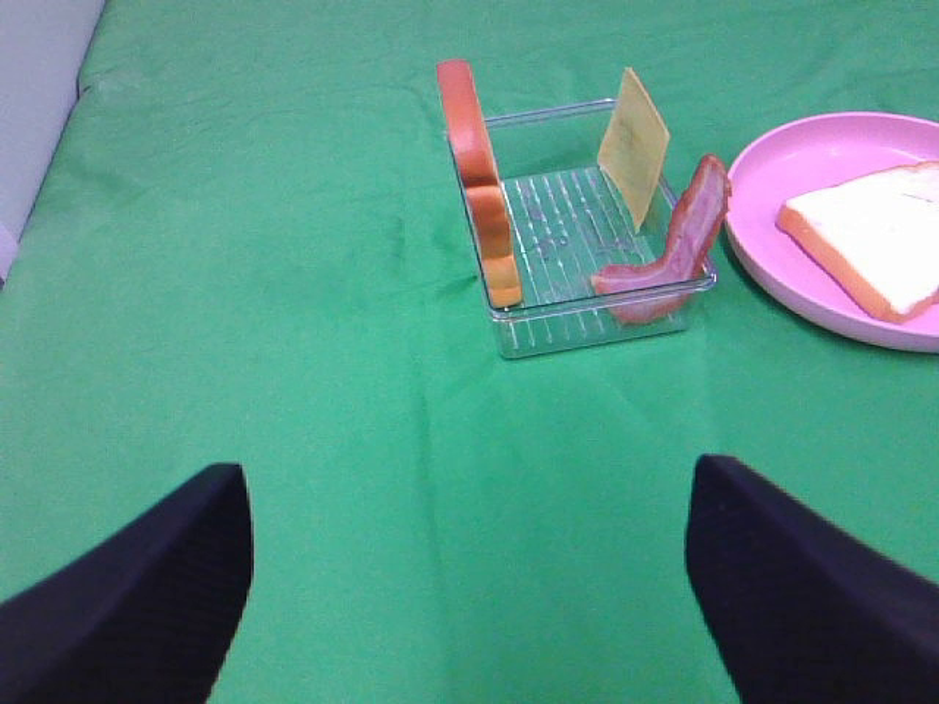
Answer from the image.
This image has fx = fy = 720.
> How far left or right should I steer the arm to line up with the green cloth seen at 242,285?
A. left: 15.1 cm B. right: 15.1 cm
A.
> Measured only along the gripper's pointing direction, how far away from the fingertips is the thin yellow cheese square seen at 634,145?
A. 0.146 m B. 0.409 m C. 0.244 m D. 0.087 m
B.
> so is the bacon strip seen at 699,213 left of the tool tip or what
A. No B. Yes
A.
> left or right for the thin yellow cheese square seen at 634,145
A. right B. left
A.
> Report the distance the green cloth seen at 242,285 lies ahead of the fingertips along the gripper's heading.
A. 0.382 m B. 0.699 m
A.
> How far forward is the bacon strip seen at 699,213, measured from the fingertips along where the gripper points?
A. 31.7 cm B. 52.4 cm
A.
